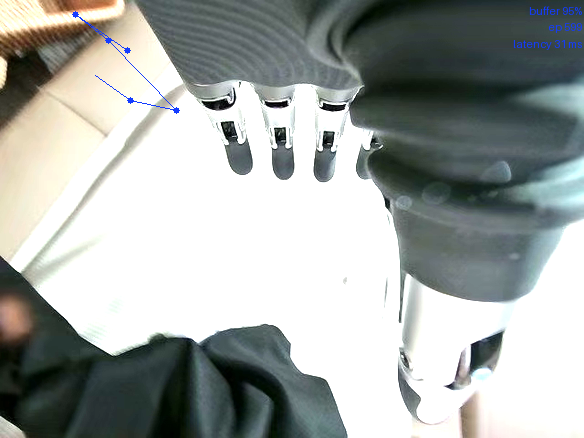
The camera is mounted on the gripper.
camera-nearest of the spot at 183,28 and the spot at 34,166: The spot at 183,28.
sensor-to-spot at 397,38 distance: 4.8 cm.
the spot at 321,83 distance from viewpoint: 8.0 cm.
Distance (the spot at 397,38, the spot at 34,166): 45.2 cm.
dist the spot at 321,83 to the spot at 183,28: 3.7 cm.
